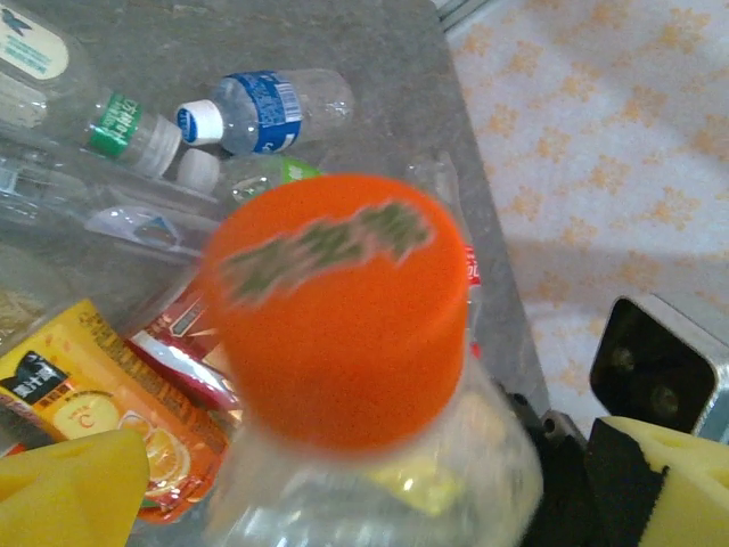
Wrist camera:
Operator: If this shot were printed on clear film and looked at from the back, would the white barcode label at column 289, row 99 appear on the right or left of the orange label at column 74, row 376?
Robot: left
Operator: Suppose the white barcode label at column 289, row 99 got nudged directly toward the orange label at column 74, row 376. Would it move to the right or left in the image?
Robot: left
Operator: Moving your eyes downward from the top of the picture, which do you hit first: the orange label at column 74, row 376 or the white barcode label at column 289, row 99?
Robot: the white barcode label
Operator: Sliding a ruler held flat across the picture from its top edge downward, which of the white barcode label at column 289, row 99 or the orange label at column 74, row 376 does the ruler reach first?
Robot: the white barcode label
